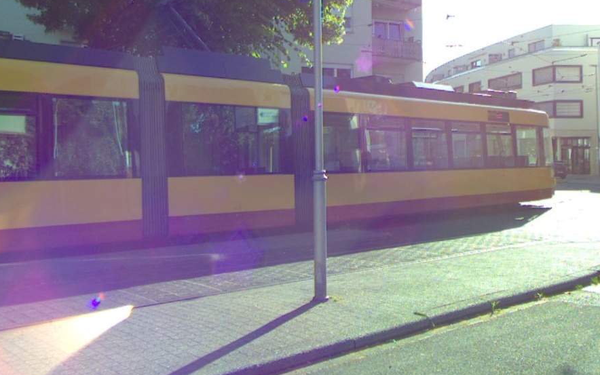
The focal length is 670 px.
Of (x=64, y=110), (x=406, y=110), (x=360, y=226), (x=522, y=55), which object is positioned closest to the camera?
(x=64, y=110)

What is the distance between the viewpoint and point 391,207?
1556 cm

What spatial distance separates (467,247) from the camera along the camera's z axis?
11.6 meters

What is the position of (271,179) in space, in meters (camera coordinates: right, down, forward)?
(-0.56, -0.16, 12.82)

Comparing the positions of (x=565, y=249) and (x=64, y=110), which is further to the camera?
(x=64, y=110)

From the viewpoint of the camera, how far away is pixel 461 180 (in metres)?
17.7

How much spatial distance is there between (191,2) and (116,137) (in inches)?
235

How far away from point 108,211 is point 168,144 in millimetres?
1539

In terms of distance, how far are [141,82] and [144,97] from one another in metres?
0.25

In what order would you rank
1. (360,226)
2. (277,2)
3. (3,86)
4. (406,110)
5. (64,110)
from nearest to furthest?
1. (3,86)
2. (64,110)
3. (360,226)
4. (406,110)
5. (277,2)

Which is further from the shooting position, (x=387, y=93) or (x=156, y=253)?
(x=387, y=93)

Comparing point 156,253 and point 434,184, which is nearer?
point 156,253

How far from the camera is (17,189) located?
953 cm

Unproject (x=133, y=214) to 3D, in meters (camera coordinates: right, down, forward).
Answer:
(-2.70, 0.42, 10.83)

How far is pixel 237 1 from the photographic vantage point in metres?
16.6

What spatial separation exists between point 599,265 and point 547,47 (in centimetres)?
5682

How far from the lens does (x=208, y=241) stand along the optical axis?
11.6 meters

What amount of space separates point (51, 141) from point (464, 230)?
8459mm

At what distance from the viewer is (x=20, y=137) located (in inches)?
469

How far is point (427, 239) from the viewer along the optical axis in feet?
41.7

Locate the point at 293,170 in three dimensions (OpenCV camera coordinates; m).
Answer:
(-0.13, -0.33, 13.21)

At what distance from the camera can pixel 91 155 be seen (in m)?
10.6

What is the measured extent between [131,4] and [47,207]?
9562 millimetres
